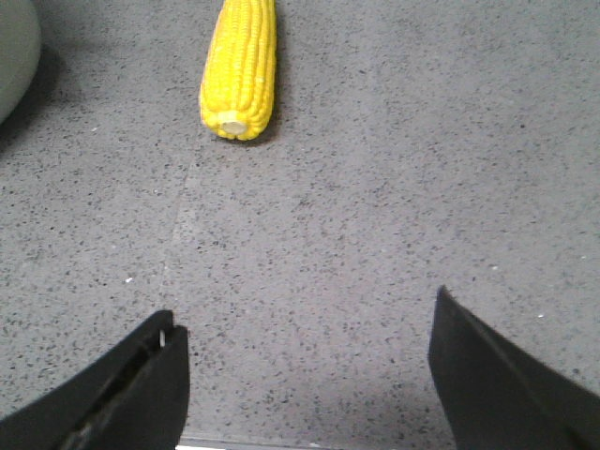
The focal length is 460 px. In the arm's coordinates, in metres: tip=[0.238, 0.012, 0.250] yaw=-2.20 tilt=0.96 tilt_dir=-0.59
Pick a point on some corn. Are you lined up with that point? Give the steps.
Corn: pixel (241, 66)
Where the gripper would land, going straight down: (326, 437)
Error right in the image ≈ -0.047 m
Error up in the image ≈ 0.224 m
Image right, in the arm's axes = (cos(yaw), sin(yaw)) = (cos(-2.20), sin(-2.20)) = (-0.589, -0.808)
Image up, in the arm's axes = (-sin(yaw), cos(yaw)) = (0.808, -0.589)
Move = error right × image right + error up × image up = -0.047 × (-0.589, -0.808) + 0.224 × (0.808, -0.589) = (0.209, -0.094) m
Target = tip + move = (0.238, 0.012) + (0.209, -0.094) = (0.447, -0.082) m
Length of the move = √(0.209² + (-0.094)²) = 0.229 m
Lined up (within 0.02 m)? 0.229 ≥ 0.02, so no
